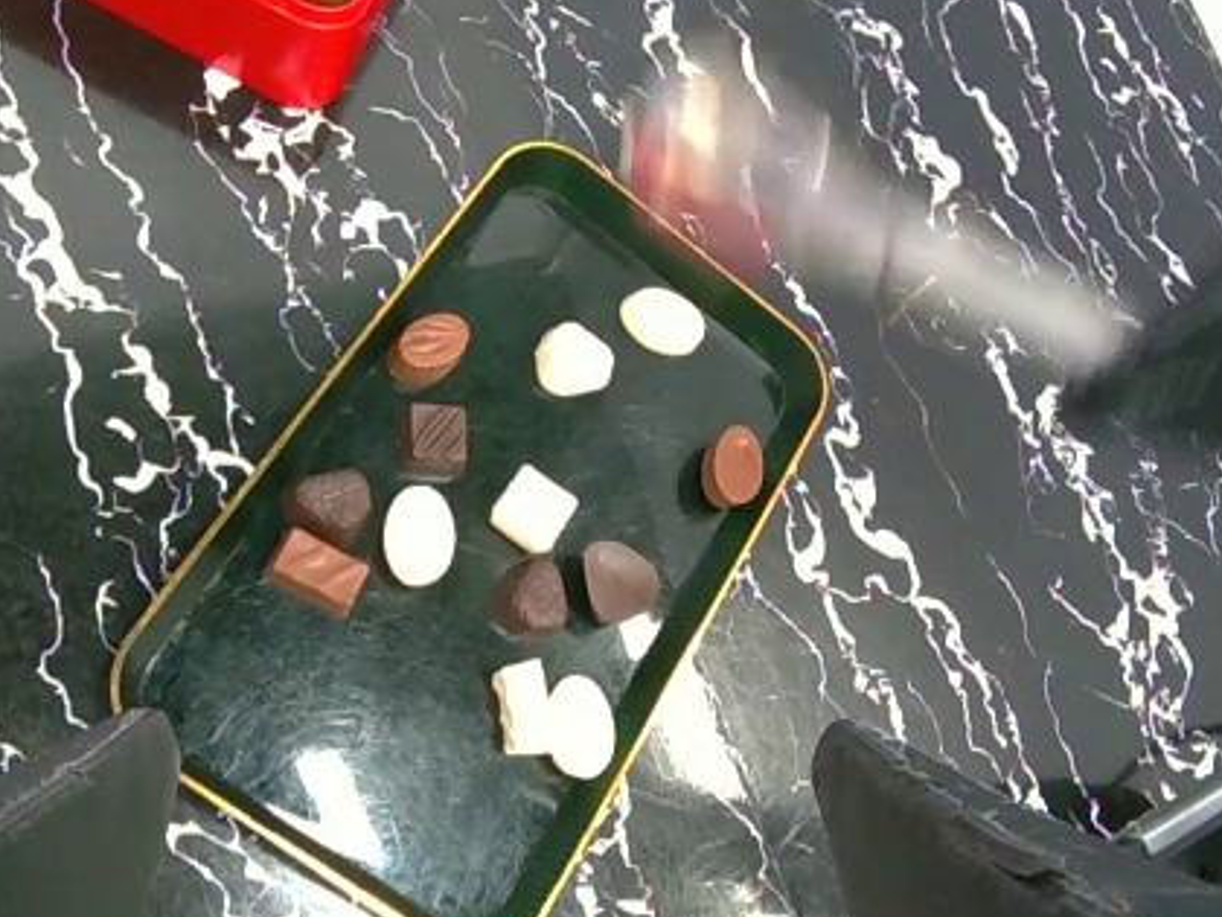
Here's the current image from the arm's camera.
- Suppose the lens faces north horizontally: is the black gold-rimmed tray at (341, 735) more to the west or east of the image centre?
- West
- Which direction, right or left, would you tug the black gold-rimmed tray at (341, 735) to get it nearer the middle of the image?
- Right
